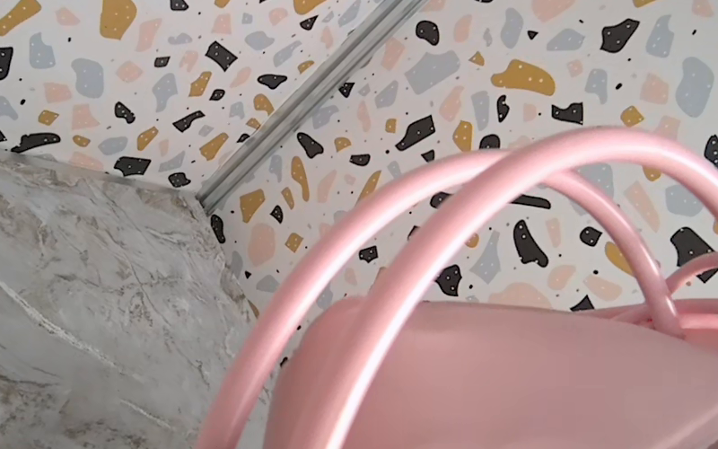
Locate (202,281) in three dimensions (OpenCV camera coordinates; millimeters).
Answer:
(-212, 74, 780)

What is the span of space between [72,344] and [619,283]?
608 millimetres

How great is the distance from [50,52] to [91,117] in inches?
4.26

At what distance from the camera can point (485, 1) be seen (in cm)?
83.0

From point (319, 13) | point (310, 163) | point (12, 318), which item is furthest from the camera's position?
point (310, 163)

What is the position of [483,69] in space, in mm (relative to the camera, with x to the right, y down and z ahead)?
(154, -184, 828)

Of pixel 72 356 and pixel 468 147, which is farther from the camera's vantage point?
pixel 468 147

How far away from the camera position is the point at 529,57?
808 mm

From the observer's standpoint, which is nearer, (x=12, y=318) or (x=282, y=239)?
(x=12, y=318)

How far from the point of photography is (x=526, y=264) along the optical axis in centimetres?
78.8

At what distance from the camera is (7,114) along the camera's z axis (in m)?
0.62

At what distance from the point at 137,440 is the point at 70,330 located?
11.9 cm

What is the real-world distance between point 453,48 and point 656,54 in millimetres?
233

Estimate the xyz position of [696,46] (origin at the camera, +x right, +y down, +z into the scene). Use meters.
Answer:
(0.369, -0.182, 0.748)

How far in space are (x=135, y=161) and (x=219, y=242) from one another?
0.21 meters

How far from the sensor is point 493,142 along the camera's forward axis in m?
0.82

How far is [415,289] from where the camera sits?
0.279 feet

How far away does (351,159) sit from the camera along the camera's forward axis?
885 mm

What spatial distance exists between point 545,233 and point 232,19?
17.72 inches

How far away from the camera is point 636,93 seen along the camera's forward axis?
766 millimetres

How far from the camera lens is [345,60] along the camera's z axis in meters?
0.88

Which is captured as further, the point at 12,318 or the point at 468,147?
the point at 468,147

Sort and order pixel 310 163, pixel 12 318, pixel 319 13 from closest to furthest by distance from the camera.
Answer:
1. pixel 12 318
2. pixel 319 13
3. pixel 310 163
